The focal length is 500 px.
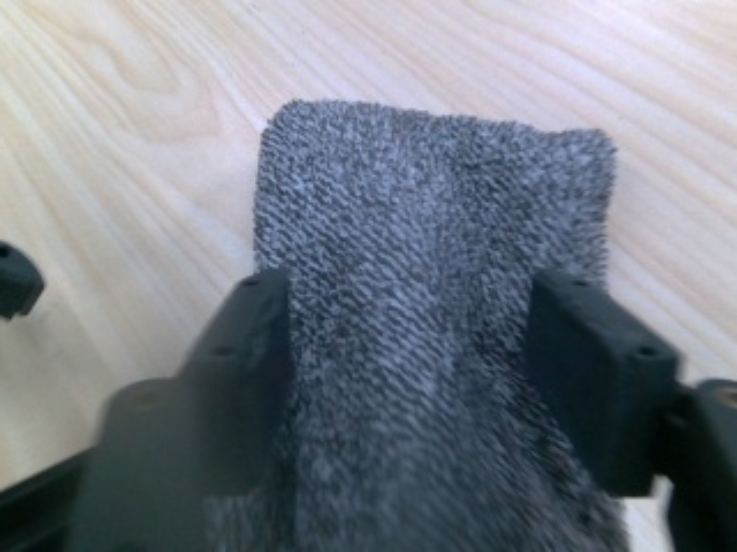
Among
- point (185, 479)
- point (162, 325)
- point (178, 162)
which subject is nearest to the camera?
point (185, 479)

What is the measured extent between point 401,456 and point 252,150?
0.12m

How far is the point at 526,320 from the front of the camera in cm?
10.1

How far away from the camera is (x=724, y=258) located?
140mm

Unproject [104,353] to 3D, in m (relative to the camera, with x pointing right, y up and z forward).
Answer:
(-0.078, -0.023, 0.148)

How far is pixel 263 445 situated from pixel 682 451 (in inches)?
2.22

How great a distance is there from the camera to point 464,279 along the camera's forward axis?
10.6cm

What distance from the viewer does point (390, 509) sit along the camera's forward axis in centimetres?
8.5

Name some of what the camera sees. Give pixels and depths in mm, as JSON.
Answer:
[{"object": "cloth", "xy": [431, 300], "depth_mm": 101}]

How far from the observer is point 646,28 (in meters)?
0.18

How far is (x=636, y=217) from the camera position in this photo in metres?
0.15

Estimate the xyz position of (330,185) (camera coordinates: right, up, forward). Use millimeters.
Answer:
(-9, 21, 117)

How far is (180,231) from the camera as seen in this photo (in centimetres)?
16.3

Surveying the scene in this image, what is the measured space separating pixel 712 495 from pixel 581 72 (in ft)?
0.51

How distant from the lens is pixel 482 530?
0.08 m

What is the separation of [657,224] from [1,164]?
22.7cm

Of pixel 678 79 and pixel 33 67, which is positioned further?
pixel 33 67

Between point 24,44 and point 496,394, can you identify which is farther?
point 24,44
